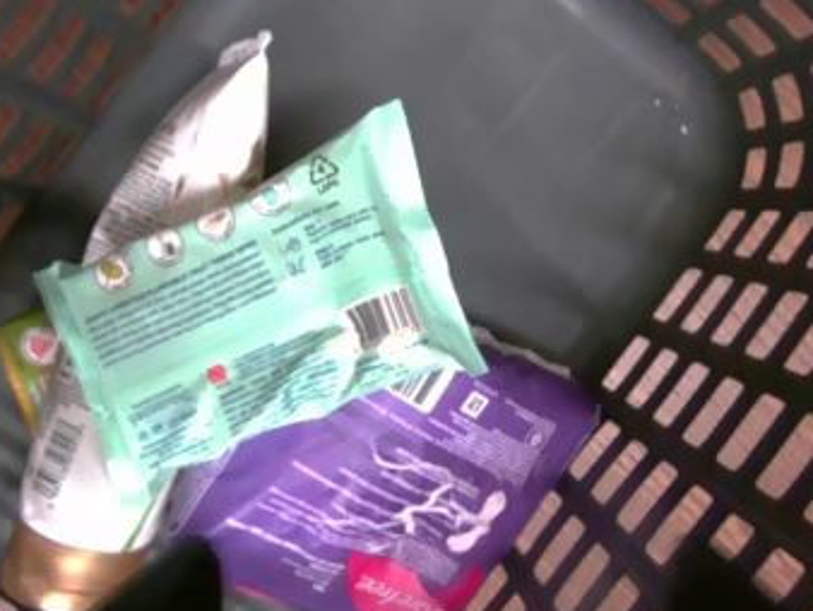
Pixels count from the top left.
Input: How much approach distance remains between the fingertips and the purple pack at (362, 511)? Spell it out.
Output: fifteen centimetres
Input: Relative to where the hand is now, is the purple pack at (362, 511) left or right?
Output: left
Input: How far ahead along the tool axis is the barcode at (383, 313) from the TCP? Spell it out.
Output: fourteen centimetres
